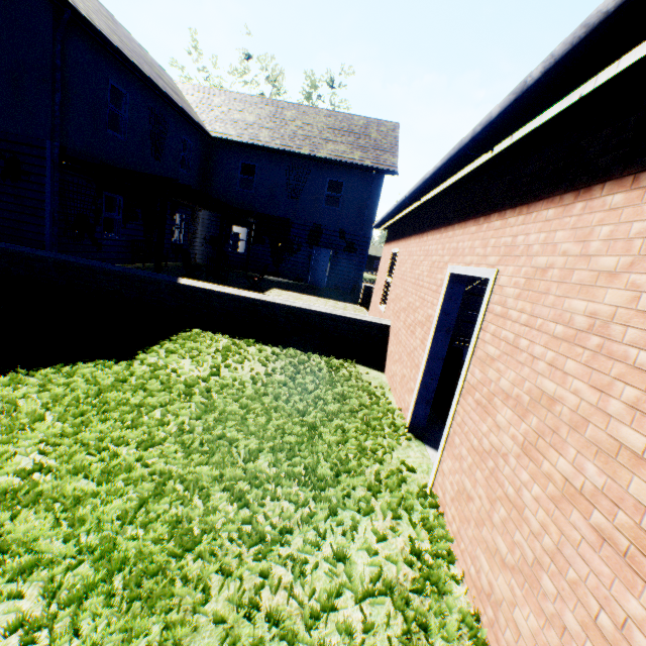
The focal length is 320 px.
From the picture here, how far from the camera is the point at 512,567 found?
1.87m

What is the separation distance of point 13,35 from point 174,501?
1278 centimetres

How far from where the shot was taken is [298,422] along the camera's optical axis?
148 inches

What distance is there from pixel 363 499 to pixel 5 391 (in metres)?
3.68

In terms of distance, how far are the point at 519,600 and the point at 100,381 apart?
4420 millimetres

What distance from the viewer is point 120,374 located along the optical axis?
163 inches

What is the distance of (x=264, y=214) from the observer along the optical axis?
1867 cm

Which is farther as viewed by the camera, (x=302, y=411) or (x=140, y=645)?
(x=302, y=411)

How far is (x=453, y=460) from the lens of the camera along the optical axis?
2836mm

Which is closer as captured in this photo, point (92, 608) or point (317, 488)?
point (92, 608)

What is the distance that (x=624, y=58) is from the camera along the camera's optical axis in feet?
5.15

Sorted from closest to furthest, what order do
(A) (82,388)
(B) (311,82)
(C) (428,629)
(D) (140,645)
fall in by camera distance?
(D) (140,645) → (C) (428,629) → (A) (82,388) → (B) (311,82)

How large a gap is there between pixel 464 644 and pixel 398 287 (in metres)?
5.67

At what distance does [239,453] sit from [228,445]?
6.1 inches

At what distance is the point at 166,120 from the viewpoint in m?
13.9

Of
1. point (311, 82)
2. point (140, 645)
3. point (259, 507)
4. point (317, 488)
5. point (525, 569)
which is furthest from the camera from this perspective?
point (311, 82)

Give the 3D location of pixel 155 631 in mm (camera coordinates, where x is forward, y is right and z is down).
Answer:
(1655, -856, 1580)

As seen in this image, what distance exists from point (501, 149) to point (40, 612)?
432cm

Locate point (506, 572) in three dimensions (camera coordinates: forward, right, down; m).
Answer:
(1.91, 1.08, 1.48)

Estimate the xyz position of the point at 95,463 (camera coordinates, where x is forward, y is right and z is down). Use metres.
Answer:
(2.67, -1.88, 1.16)

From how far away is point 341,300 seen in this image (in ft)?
49.7

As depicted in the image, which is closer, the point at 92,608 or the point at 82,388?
the point at 92,608

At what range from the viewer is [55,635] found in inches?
60.0
